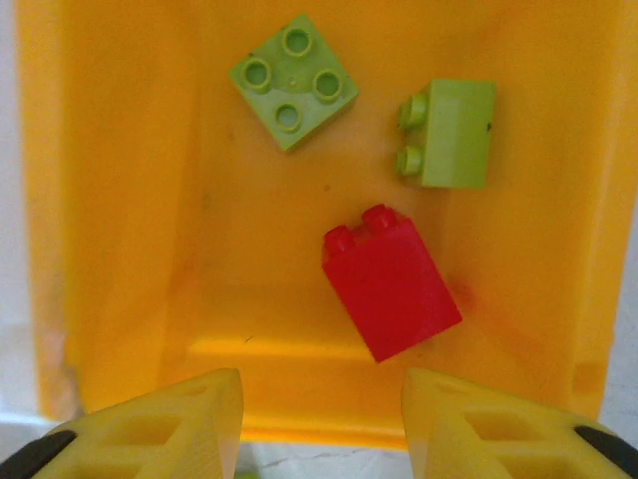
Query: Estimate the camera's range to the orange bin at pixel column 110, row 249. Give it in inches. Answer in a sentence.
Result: The image puts the orange bin at pixel column 110, row 249 at a depth of 3.8 inches.
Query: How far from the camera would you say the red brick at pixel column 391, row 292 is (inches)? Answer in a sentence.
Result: Seen from the camera, the red brick at pixel column 391, row 292 lies at a depth of 4.9 inches.
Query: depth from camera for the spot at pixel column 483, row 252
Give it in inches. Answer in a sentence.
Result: The estimated depth of the spot at pixel column 483, row 252 from the camera is 4.8 inches.
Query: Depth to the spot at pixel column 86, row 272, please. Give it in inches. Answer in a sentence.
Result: Along the camera's viewing axis, the spot at pixel column 86, row 272 is 3.4 inches out.
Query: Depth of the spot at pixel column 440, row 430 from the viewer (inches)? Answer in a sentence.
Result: The image puts the spot at pixel column 440, row 430 at a depth of 2.6 inches.
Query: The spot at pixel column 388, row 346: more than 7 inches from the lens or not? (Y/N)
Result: N
